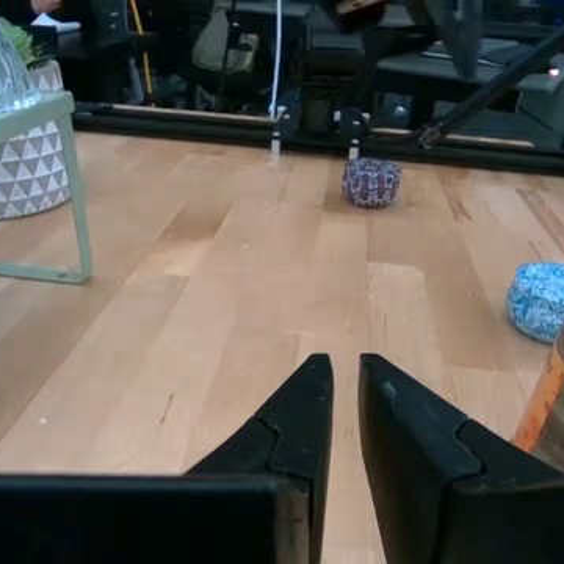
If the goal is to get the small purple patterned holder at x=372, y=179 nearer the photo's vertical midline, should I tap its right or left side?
Right
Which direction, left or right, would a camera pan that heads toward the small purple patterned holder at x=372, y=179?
Right
